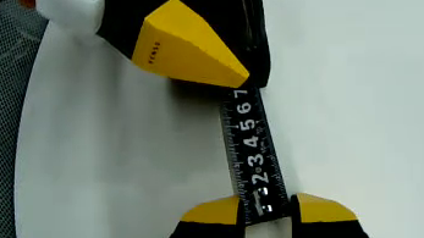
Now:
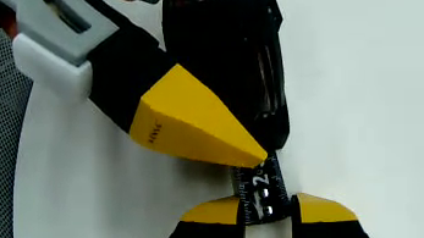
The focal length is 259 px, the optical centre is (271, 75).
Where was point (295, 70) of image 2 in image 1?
[281, 28]
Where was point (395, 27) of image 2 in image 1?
out of view
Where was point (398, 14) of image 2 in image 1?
out of view
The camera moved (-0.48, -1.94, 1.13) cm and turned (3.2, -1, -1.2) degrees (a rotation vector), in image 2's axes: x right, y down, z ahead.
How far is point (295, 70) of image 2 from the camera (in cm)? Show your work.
In image 1: (281, 28)
Lens distortion: small
Without the rotation = (281, 28) rotated by (-3.2, 1, 1.2) degrees = (286, 43)
Disparity in y = 43 - 70 = -27 px
Pixels from centre = 43 - 75 = -32 px
Depth = (focal length · move down - pixels from centre · move ahead) / disparity = (259 · (-1.94) - (-32) · 1.13) / (-27) = (-502.46 - (-36.16)) / (-27) = -466.3 / (-27) = 17.3 cm
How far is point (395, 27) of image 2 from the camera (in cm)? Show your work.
In image 1: out of view, so can't triangulate
Estimated depth ≈ 18.2 cm
